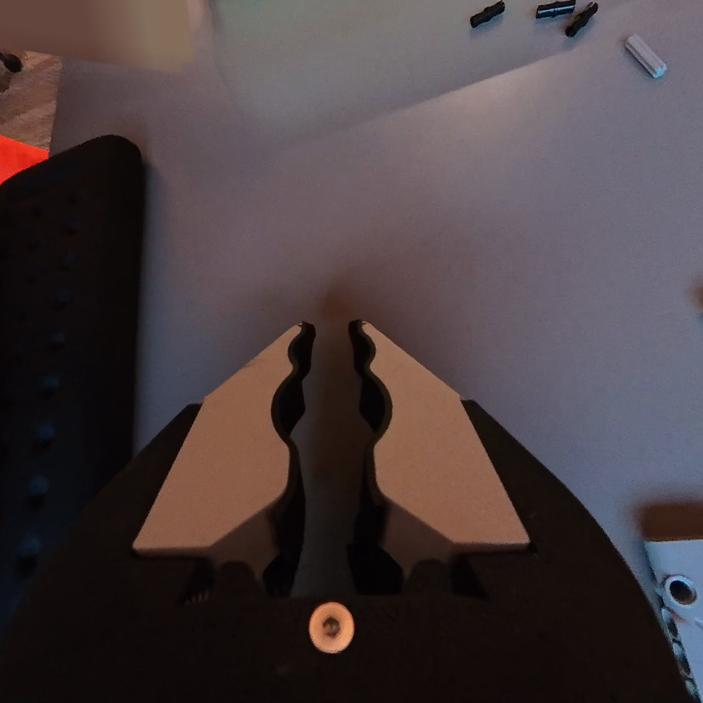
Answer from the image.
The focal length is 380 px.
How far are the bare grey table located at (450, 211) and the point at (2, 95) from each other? 2600 millimetres
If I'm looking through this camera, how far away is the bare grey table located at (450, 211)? 168 millimetres
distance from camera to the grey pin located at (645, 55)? 166 millimetres
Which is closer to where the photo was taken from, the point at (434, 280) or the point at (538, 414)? the point at (538, 414)
